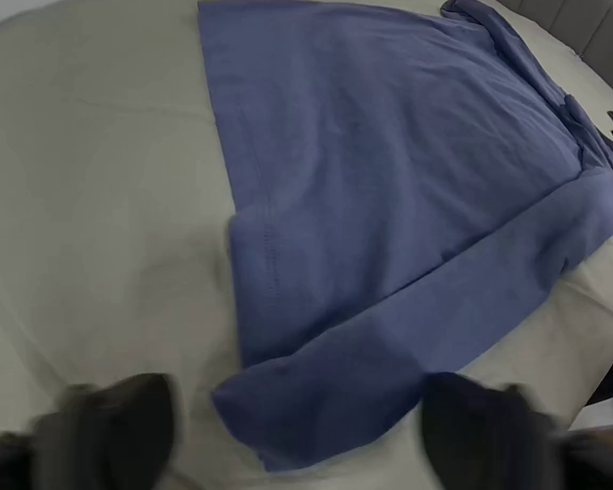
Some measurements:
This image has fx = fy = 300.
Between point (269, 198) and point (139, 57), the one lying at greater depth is point (139, 57).
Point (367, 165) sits 0.177 meters from the camera.
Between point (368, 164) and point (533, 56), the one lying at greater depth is point (533, 56).
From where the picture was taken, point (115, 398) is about 0.069 meters away.
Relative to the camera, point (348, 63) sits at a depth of 0.245 meters.
